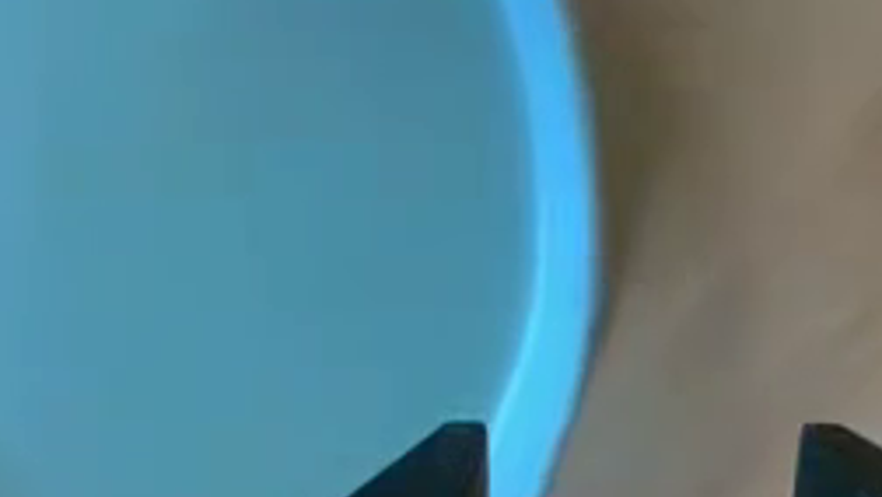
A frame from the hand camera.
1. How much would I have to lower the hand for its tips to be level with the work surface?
4.9 cm
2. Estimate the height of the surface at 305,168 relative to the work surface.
0.0 cm
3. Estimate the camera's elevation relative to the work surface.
14.8 cm
